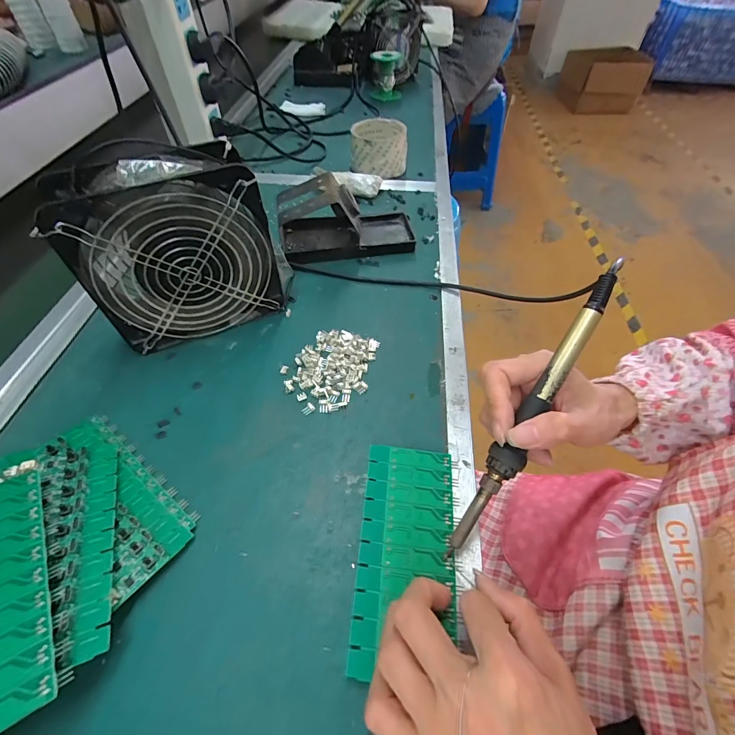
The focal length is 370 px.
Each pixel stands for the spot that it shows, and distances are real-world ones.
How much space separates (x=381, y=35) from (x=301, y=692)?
1044 millimetres

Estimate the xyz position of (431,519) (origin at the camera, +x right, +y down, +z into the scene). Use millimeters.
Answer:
(44, 105, 255)

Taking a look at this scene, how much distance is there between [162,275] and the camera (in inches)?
11.96

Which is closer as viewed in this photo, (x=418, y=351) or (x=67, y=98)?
(x=418, y=351)

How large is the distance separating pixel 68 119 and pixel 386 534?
0.877m

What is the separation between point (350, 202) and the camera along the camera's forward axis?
1.358ft

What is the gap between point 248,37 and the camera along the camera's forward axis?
1117 mm

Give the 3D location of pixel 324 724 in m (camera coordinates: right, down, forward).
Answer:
(-0.023, 0.192, 0.198)

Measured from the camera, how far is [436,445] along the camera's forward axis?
0.971ft

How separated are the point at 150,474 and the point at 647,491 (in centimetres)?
46.3

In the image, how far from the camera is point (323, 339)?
359 mm

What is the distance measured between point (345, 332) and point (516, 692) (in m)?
0.284

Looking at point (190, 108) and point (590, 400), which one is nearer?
point (590, 400)

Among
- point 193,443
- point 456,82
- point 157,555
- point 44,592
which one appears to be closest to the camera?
point 44,592

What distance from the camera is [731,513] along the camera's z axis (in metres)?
0.217

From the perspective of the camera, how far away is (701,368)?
301 millimetres

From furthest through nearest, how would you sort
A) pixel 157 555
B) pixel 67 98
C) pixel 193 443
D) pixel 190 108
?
pixel 67 98, pixel 190 108, pixel 193 443, pixel 157 555

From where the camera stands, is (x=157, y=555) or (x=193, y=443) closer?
(x=157, y=555)

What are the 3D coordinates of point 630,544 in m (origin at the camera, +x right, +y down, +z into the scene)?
(0.223, 0.150, 0.312)

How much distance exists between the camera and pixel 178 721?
200 mm

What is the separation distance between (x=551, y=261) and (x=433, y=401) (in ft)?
5.645

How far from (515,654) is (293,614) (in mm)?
131

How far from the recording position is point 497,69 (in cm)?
162.6
